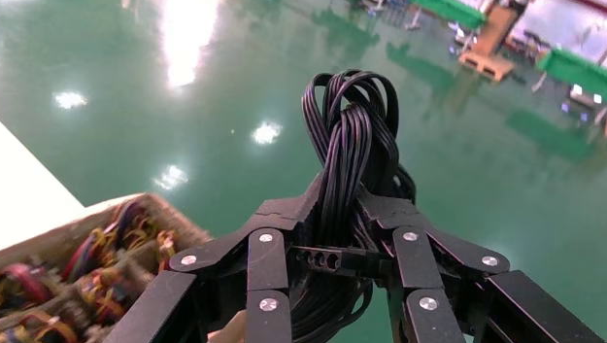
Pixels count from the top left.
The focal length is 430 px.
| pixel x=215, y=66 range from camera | 382.6 cm |
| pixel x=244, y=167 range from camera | 275.3 cm |
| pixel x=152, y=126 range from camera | 282.2 cm |
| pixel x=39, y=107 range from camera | 265.5 cm |
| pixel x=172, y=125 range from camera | 289.3 cm |
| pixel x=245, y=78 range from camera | 381.9 cm |
